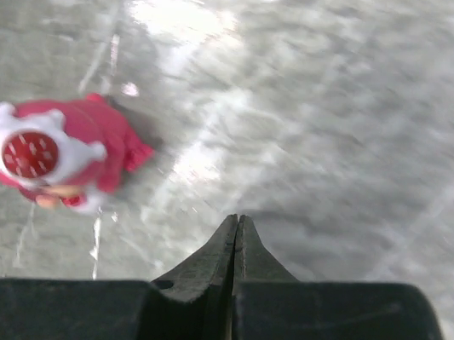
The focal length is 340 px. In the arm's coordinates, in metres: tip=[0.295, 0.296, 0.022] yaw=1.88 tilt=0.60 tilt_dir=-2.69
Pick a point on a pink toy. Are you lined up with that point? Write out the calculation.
Pink toy: at (57, 151)
Spot straight below the gripper: (240, 217)
Gap right in the image: about -0.043 m
Gap up in the image: about 0.042 m
Image right, in the arm's axes = (cos(yaw), sin(yaw)) = (cos(1.88), sin(1.88)) = (-0.304, 0.953)
Image up, in the arm's axes = (-sin(yaw), cos(yaw)) = (-0.953, -0.304)
Move = gap right * image right + gap up * image up = -0.043 * (-0.304, 0.953) + 0.042 * (-0.953, -0.304) = (-0.027, -0.054) m
Target = tip + move = (0.295, 0.296) + (-0.027, -0.054) = (0.268, 0.242) m
Length of the move = sqrt((-0.027)^2 + (-0.054)^2) = 0.060 m
Lined up (within 0.02 m)? 0.060 >= 0.02, so no
